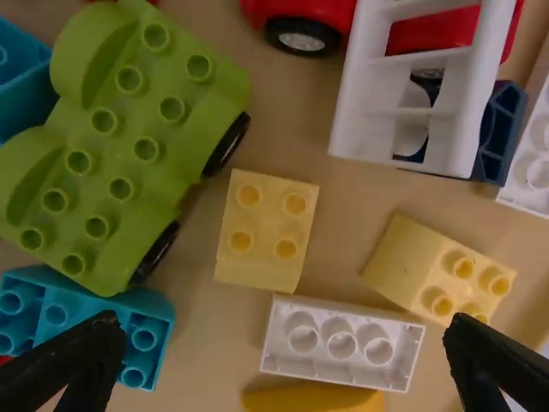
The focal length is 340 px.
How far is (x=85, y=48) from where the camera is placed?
0.10 metres

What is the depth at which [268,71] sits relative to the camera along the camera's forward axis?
133 millimetres

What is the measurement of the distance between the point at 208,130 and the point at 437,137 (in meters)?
0.07

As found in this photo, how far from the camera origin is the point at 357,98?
0.11 meters

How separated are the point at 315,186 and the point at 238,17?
7.3 cm

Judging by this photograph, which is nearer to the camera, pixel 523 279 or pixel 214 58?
pixel 214 58

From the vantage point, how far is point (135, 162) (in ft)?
0.38

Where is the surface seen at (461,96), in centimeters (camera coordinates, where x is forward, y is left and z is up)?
(8.2, -4.5, 2.8)

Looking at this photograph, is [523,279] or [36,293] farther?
[523,279]

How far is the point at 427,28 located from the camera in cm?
10.5

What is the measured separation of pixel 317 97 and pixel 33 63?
103mm

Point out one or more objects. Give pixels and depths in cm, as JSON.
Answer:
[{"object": "pale yellow block", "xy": [268, 230], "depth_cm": 12.1}]

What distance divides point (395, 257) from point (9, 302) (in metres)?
0.15

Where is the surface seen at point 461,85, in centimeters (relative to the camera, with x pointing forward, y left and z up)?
(8.5, -4.6, 3.2)

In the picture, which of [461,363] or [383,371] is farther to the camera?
[383,371]

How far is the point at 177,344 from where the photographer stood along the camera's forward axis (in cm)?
14.9

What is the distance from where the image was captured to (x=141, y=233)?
112mm

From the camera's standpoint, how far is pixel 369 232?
0.14 m
